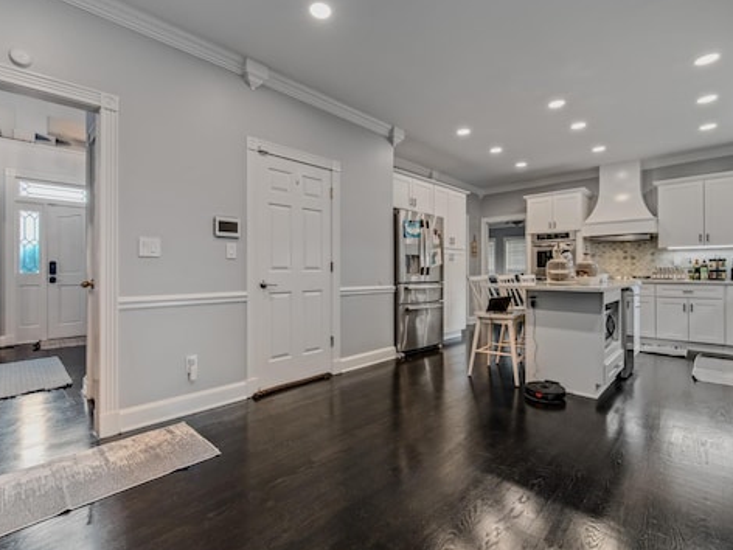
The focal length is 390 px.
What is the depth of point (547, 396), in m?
3.092
